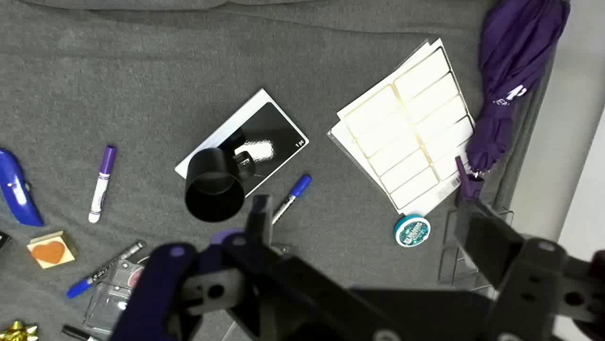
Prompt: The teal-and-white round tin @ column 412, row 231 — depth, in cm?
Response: approx. 77.5 cm

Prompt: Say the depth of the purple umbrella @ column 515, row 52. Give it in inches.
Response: approx. 23.0 in

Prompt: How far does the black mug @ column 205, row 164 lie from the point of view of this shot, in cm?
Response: approx. 49.3 cm

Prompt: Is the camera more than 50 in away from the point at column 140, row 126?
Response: no

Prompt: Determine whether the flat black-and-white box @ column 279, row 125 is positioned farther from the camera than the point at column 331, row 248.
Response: no

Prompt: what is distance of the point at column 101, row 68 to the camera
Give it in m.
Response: approx. 0.484 m

